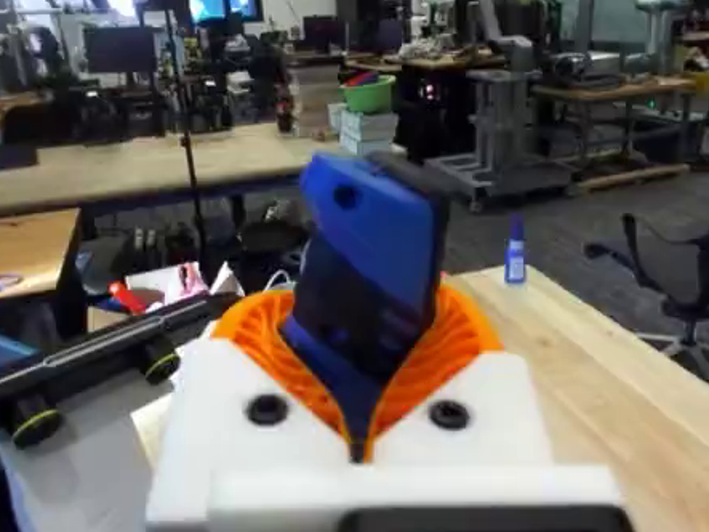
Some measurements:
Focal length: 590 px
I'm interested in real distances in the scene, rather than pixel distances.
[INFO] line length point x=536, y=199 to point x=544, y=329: 11 ft.
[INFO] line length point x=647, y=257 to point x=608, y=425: 4 ft.
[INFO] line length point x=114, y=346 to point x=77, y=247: 5 ft.
